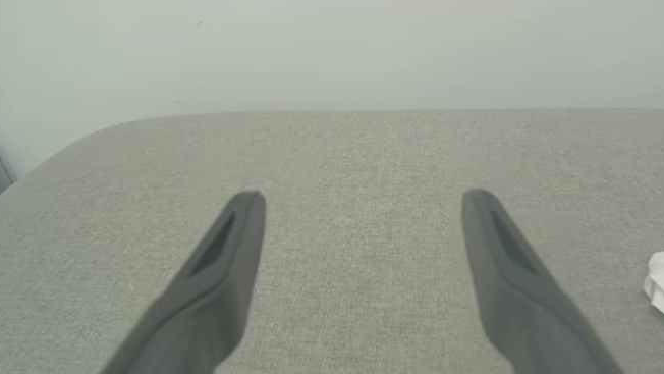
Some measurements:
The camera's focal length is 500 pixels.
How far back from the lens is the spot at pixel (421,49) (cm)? It's roughly 61.6 cm from the lens.
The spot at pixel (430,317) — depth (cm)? About 24.2 cm from the camera.
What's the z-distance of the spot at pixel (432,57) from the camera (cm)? I'd estimate 61.9 cm.
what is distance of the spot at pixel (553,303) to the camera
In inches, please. 2.9 in, roughly.
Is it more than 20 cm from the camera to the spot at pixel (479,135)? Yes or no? yes
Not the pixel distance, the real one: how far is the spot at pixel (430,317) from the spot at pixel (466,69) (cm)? Approximately 45.1 cm.
